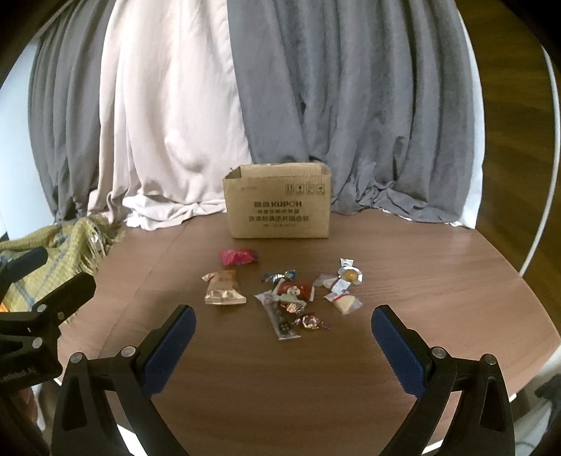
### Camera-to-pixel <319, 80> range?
42.5 cm

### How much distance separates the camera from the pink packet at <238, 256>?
42.5 cm

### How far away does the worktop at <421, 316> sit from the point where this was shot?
28.9 cm

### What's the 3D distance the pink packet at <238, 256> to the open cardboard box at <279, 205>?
13.6 cm

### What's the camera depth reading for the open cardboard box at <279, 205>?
45.8 cm

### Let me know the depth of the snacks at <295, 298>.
34.1 cm

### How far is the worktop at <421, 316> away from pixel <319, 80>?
55.0 cm

